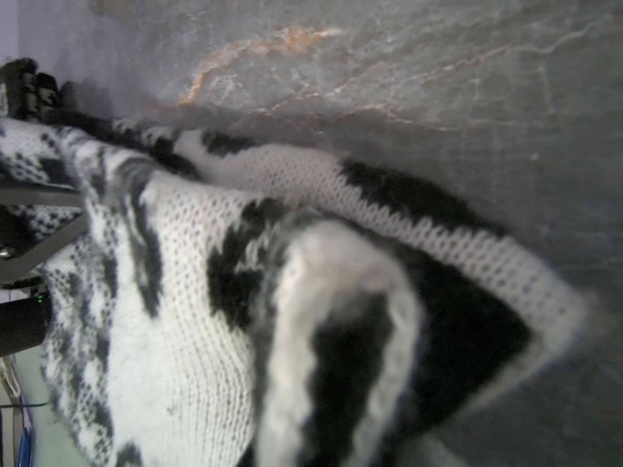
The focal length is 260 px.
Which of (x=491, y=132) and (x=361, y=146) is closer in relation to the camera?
(x=491, y=132)

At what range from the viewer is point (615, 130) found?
66 millimetres

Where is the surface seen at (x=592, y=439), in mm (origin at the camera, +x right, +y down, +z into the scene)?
(76, 52, 73)

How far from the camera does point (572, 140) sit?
0.07 m

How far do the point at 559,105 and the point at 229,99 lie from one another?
0.439 feet

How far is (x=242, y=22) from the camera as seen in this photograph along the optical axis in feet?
0.42

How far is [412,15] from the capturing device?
8.8cm

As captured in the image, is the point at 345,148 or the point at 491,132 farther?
the point at 345,148

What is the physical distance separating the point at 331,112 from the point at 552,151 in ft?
0.24

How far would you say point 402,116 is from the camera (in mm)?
93

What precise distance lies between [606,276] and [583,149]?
31 millimetres

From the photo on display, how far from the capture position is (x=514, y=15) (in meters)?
0.07

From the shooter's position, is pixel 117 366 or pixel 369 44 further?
pixel 117 366

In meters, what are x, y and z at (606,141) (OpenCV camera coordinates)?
(0.074, -0.022, 0.067)

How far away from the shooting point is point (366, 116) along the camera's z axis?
0.10 meters

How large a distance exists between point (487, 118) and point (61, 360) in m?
0.28

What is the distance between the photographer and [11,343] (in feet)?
1.03
